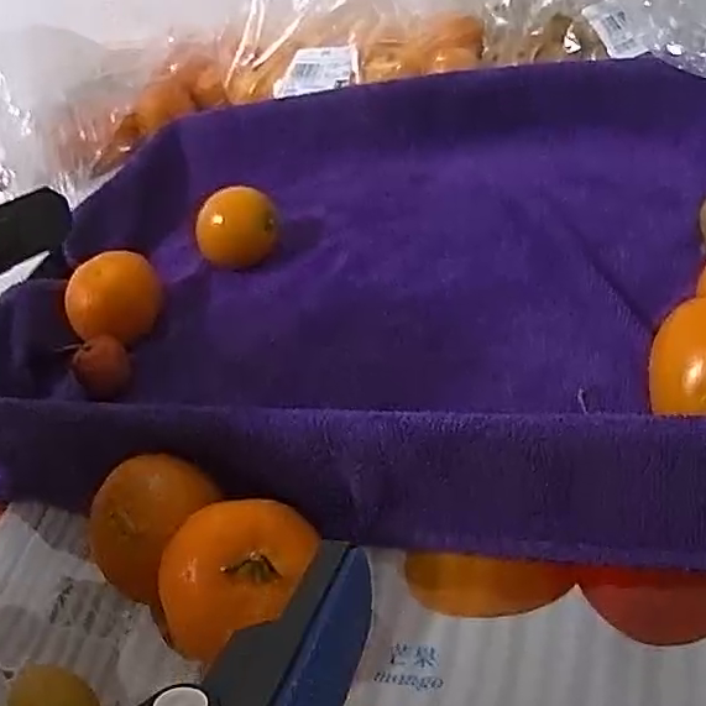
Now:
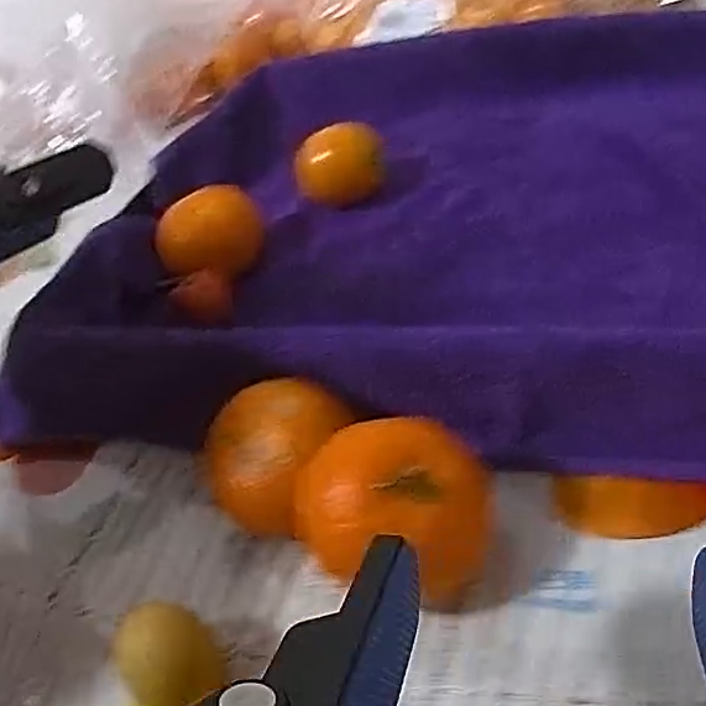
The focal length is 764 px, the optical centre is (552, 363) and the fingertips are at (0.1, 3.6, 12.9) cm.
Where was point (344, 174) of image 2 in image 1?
[237, 239]
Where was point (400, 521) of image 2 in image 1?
[244, 601]
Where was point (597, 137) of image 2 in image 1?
[493, 194]
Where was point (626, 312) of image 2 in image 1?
[492, 388]
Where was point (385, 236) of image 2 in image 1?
[276, 302]
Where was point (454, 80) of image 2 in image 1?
[356, 137]
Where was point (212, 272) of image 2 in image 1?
[111, 337]
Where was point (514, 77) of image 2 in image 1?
[417, 131]
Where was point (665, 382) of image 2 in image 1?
[515, 465]
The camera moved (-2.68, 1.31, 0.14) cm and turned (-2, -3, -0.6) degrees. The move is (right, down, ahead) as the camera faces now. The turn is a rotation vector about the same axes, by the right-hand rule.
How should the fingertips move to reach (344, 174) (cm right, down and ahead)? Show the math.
Same point in image 1: (237, 239)
Lens distortion: too large to triangulate
Estimated depth ≈ 28.1 cm
Right of the camera ≈ -8.0 cm
Down from the camera ≈ -7.3 cm
Offset = (right, down, depth) - fingertips = (-8.0, -7.3, 28.1) - (0.1, 3.6, 12.9) = (-8.1, -10.9, 15.2) cm
Between the fingers? no
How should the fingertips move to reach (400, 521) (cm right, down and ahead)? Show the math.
Same point in image 1: (244, 601)
Lens distortion: too large to triangulate
Estimated depth ≈ 15.5 cm
Right of the camera = (x - centre x) * depth / focal length = (400 - 552) * 15.5 / 764 = -3.1 cm
Down from the camera = (y - centre y) * depth / focal length = (521 - 363) * 15.5 / 764 = 3.2 cm
Offset = (right, down, depth) - fingertips = (-3.1, 3.2, 15.5) - (0.1, 3.6, 12.9) = (-3.2, -0.4, 2.6) cm
Between the fingers? no
